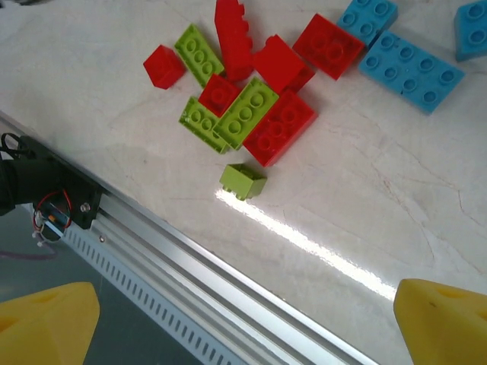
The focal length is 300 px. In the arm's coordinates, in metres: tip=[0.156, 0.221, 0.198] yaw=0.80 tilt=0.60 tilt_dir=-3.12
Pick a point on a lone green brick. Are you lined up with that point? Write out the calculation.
Lone green brick: pixel (243, 181)
Where the gripper would land if lowered straight down: (339, 212)
Error right in the image ≈ -0.078 m
Error up in the image ≈ 0.029 m
Image right, in the arm's axes = (cos(yaw), sin(yaw)) = (cos(0.80), sin(0.80)) = (0.697, 0.717)
Image up, in the arm's axes = (-sin(yaw), cos(yaw)) = (-0.717, 0.697)
Move = error right × image right + error up × image up = -0.078 × (0.697, 0.717) + 0.029 × (-0.717, 0.697) = (-0.075, -0.036) m
New position = tip + move = (0.156, 0.221) + (-0.075, -0.036) = (0.081, 0.185) m
Distance to move = √((-0.075)² + (-0.036)²) = 0.083 m
Lined up (within 0.02 m)? 0.083 ≥ 0.02, so no
